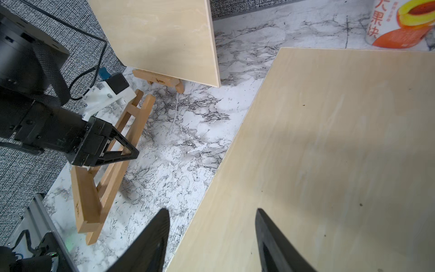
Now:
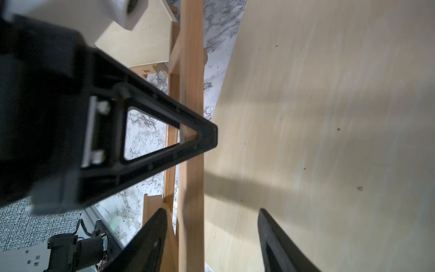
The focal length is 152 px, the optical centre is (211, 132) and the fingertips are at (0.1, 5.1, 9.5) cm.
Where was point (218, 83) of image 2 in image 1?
[237, 119]
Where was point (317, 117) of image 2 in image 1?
[340, 185]
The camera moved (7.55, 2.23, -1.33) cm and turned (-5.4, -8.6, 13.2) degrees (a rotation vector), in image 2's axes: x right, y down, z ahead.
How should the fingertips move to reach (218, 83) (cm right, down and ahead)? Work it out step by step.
Match in image 1: (237, 119)
Lens distortion: small
With the camera's turn undone = (237, 119) rotated by (5.4, 8.6, -13.2) degrees = (256, 95)
Shift in x = 256 − 218 = 38 px
Pixels from centre = 256 − 211 = 45 px
Depth = (focal length × move right − pixels from centre × move ahead) / shift = (152 × 7.55 − 45 × (-1.33)) / 38 = (1147.6 − (-59.85)) / 38 = 1207.45 / 38 = 31.8 cm
Right of the camera ≈ 1.4 cm
Down from the camera ≈ -9.3 cm
Offset = (right, down, depth) − fingertips = (1.4, -9.3, 31.8) − (0.1, 5.1, 9.5) = (1.3, -14.4, 22.3) cm
Between the fingers? no
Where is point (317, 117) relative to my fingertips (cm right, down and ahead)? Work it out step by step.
Match in image 1: (340, 185)
Lens distortion: small
With the camera's turn undone = (340, 185) rotated by (5.4, 8.6, -13.2) degrees = (391, 139)
Shift in x = 391 − 317 = 74 px
Pixels from centre = 391 − 211 = 180 px
Depth = (focal length × move right − pixels from centre × move ahead) / shift = (152 × 7.55 − 180 × (-1.33)) / 74 = (1147.6 − (-239.4)) / 74 = 1387 / 74 = 18.7 cm
Right of the camera ≈ 13.0 cm
Down from the camera ≈ -1.7 cm
Offset = (right, down, depth) − fingertips = (13.0, -1.7, 18.7) − (0.1, 5.1, 9.5) = (12.9, -6.8, 9.2) cm
Between the fingers? no
